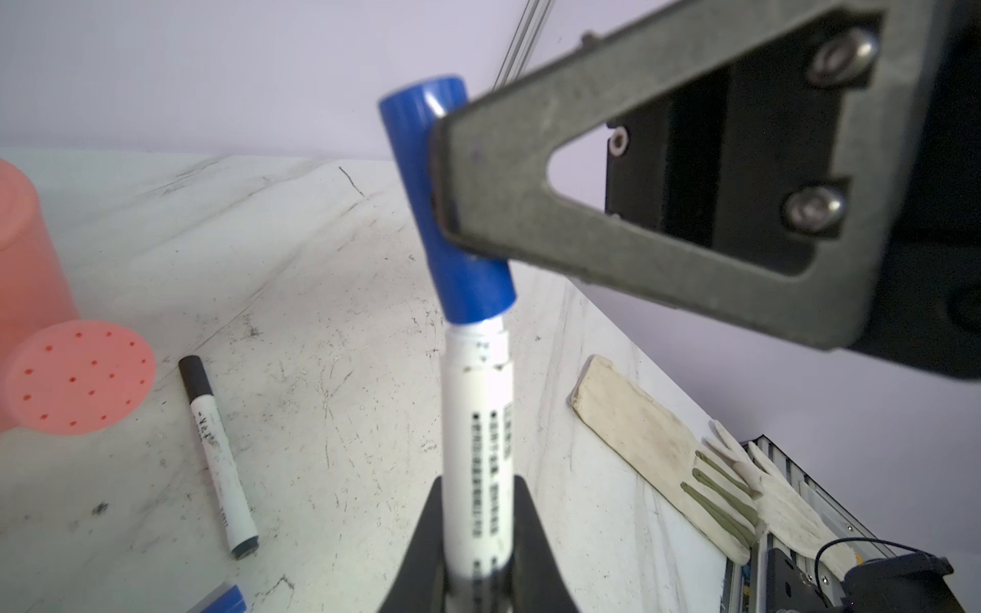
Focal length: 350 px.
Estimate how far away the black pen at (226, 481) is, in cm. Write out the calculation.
Actual size ≈ 13.7 cm
Edges: (192, 355), (247, 555)
Apparent size = sqrt((247 - 192)^2 + (555 - 355)^2) = 207 px
Depth = focal length * actual size / apparent size = 350 * 13.7 / 207 = 23.2 cm
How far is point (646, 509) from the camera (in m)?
0.36
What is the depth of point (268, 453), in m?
0.25
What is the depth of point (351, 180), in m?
0.53
